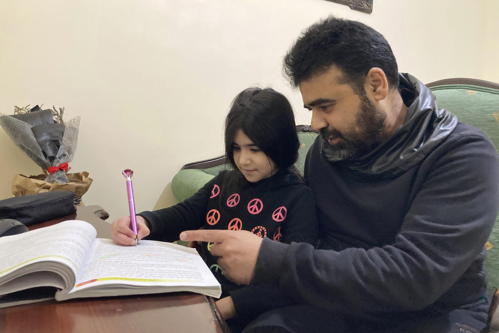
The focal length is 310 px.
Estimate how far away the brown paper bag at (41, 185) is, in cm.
137.9
